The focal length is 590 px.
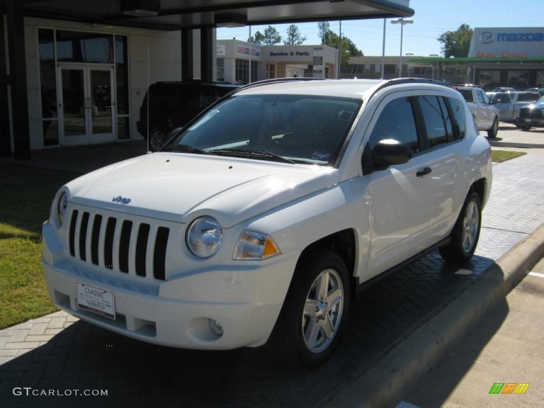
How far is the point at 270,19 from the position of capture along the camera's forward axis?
18625 mm

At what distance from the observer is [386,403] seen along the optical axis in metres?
3.68

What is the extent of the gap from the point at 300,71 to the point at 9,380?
6454 cm

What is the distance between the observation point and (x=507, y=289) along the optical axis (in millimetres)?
6000

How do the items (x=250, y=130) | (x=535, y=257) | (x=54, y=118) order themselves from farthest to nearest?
(x=54, y=118), (x=535, y=257), (x=250, y=130)

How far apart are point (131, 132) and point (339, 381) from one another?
16.9 metres

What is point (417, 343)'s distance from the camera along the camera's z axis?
4.33 m

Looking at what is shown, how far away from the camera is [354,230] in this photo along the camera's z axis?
13.5 ft

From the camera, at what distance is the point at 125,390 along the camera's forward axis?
3.64 m

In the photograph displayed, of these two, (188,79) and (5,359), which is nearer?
(5,359)

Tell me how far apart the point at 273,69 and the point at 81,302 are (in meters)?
58.0

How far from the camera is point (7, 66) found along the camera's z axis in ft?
49.2

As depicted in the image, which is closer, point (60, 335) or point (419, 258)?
point (60, 335)

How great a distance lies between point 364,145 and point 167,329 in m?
2.02

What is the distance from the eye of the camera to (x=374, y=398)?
11.7 ft

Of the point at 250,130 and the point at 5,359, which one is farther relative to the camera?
the point at 250,130

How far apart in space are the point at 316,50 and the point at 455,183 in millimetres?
30418

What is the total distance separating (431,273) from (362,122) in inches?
94.6

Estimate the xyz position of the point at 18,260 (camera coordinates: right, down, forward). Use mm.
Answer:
(-2555, 565, 5914)

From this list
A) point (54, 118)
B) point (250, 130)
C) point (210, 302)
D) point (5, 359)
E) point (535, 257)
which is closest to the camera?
point (210, 302)

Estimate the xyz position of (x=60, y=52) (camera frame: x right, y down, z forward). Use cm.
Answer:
(-607, -435, 1684)

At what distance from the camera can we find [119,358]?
4078 mm

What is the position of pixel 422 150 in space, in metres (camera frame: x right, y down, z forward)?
(1.35, -0.49, 5.30)
